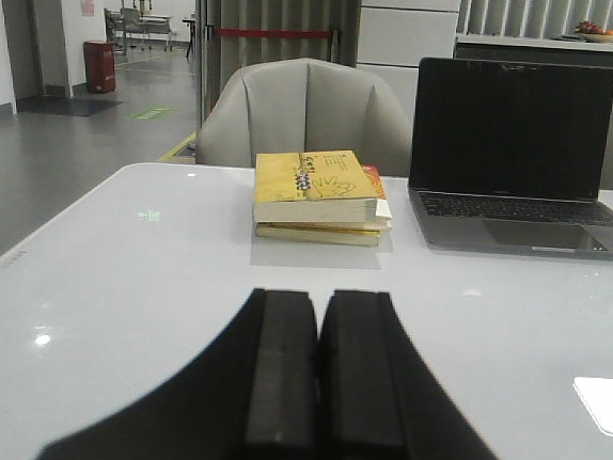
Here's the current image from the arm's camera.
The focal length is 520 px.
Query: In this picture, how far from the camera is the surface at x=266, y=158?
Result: 75.8 centimeters
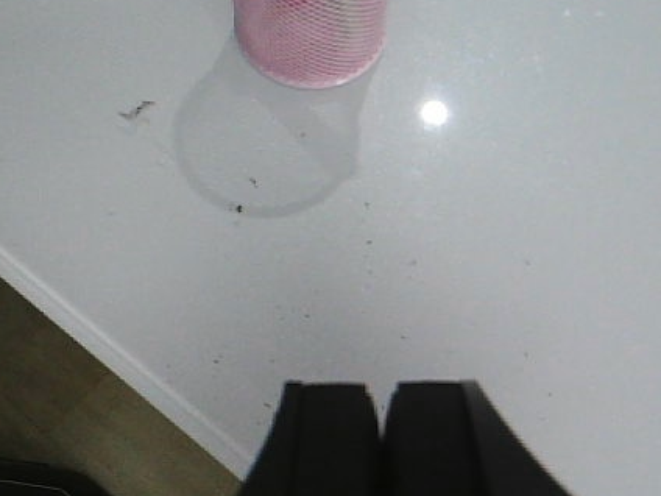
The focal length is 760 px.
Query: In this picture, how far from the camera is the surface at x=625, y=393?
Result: 34.2 centimeters
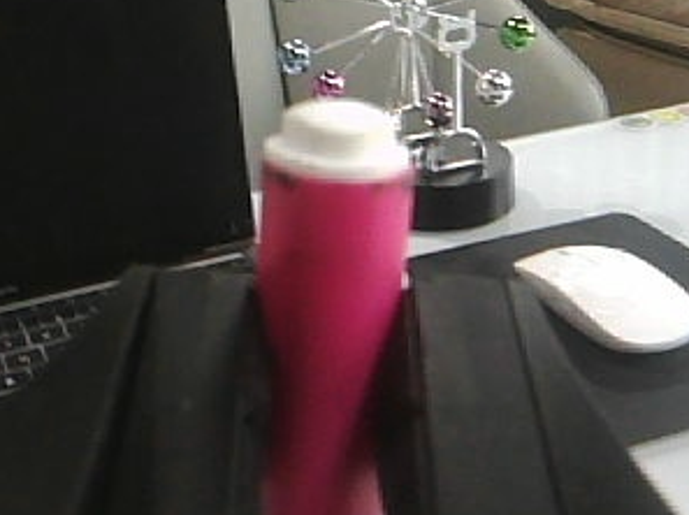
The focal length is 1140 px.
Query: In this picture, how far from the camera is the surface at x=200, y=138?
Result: 66.6 centimeters
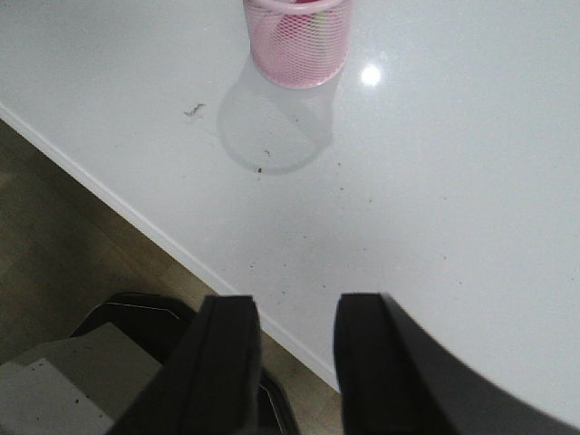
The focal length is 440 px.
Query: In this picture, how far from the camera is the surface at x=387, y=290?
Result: 32.0 centimeters
